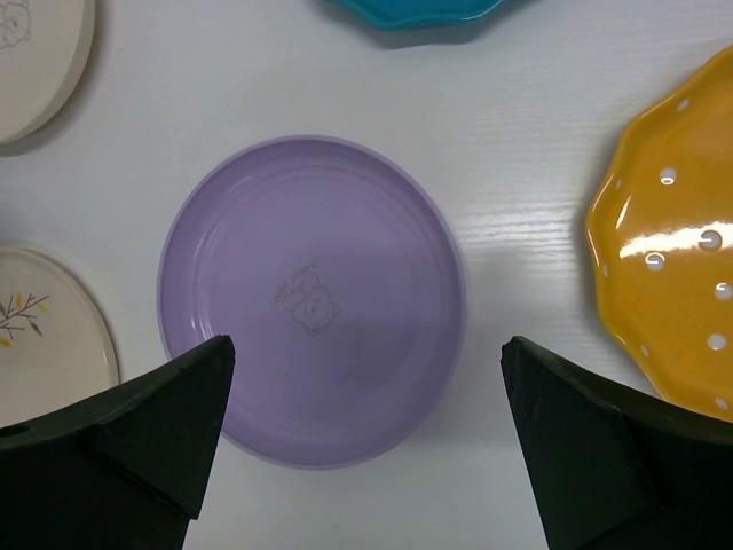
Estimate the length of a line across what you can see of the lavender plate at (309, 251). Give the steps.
True size ~ 19.8 cm
Opposite edges: (220, 167), (411, 432)
Size in the image = sqrt((411 - 220)**2 + (432 - 167)**2) = 327 px
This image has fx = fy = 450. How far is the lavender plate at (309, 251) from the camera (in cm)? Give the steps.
Depth = focal length * true size / size in the image = 450 * 19.8 / 327 = 27.2 cm
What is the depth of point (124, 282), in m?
0.331
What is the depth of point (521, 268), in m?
0.255
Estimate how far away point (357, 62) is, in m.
0.277
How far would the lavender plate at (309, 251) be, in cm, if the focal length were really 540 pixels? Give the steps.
Depth = focal length * true size / size in the image = 540 * 19.8 / 327 = 32.7 cm
